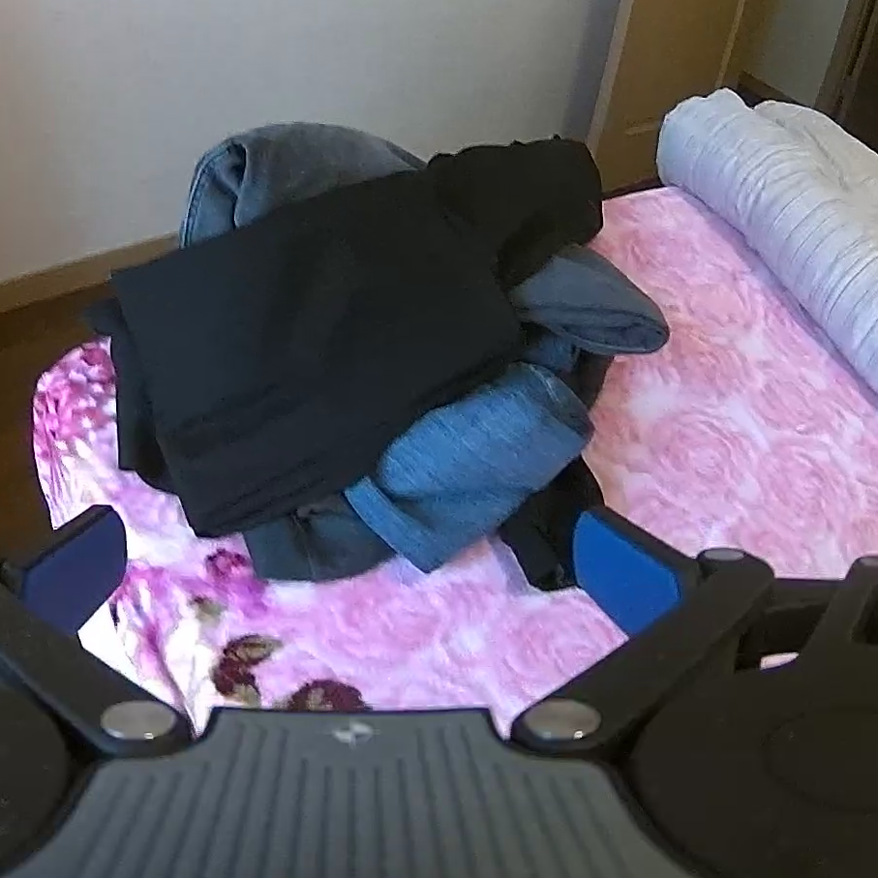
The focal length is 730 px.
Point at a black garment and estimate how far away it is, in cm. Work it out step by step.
Position in the image: (297, 339)
Edges: (149, 415), (493, 276)
Apparent size = √((493 − 149)² + (415 − 276)²) = 371 px
Real size ≈ 28.5 cm
Distance from the camera = focal length × real size / apparent size = 730 × 28.5 / 371 = 56.1 cm
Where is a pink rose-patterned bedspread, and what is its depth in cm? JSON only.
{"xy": [743, 436], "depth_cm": 68.1}
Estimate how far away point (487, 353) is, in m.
0.549
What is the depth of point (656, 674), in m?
0.069
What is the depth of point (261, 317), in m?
0.521
